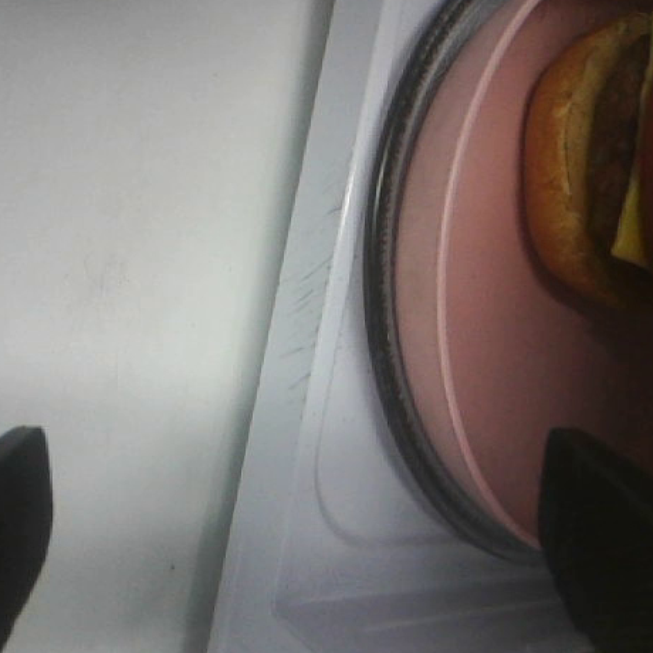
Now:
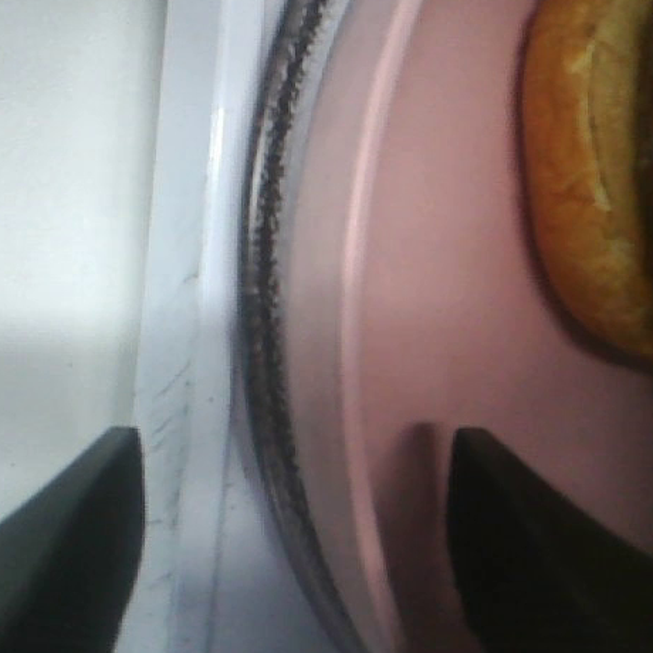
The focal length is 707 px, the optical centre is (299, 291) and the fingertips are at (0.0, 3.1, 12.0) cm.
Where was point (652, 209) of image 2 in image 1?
[593, 195]
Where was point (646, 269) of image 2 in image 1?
[587, 229]
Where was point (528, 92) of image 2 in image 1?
[530, 127]
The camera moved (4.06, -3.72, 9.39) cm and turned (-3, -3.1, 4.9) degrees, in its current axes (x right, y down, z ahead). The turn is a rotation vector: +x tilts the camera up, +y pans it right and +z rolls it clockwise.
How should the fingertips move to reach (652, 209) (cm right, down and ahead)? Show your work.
Same point in image 1: (593, 195)
Lens distortion: small
Corrected for the turn = (593, 195) rotated by (3, 3.1, -4.9) degrees = (631, 127)
Shift in y = 127 − 209 = -82 px
Pixels from centre = 127 − 291 = -164 px
Depth = (focal length × move down − pixels from centre × move ahead) ÷ shift = (707 × (-3.72) − (-164) × 9.39) ÷ (-82) = (-2630.04 − (-1539.96)) ÷ (-82) = -1090.08 ÷ (-82) = 13.3 cm
Right of the camera = (x − centre x) × depth ÷ focal length = (652 − 299) × 13.3 ÷ 707 = 6.6 cm
Down from the camera = (y − centre y) × depth ÷ focal length = (209 − 291) × 13.3 ÷ 707 = -1.5 cm
Offset = (right, down, depth) − fingertips = (6.6, -1.5, 13.3) − (0.0, 3.1, 12.0) = (6.6, -4.6, 1.3) cm
Between the fingers? no
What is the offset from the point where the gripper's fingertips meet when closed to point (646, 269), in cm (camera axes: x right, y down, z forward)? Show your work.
Same point in image 1: (587, 229)
Lens distortion: small
Corrected for the turn = (587, 229) rotated by (3, 3.1, -4.9) degrees = (627, 163)
Shift in y = 163 − 269 = -106 px
Pixels from centre = 163 − 291 = -128 px
Depth = (focal length × move down − pixels from centre × move ahead) ÷ shift = (707 × (-3.72) − (-128) × 9.39) ÷ (-106) = (-2630.04 − (-1201.92)) ÷ (-106) = -1428.12 ÷ (-106) = 13.5 cm
Right of the camera = (x − centre x) × depth ÷ focal length = (646 − 299) × 13.5 ÷ 707 = 6.6 cm
Down from the camera = (y − centre y) × depth ÷ focal length = (269 − 291) × 13.5 ÷ 707 = -0.4 cm
Offset = (right, down, depth) − fingertips = (6.6, -0.4, 13.5) − (0.0, 3.1, 12.0) = (6.6, -3.5, 1.5) cm
Between the fingers? no
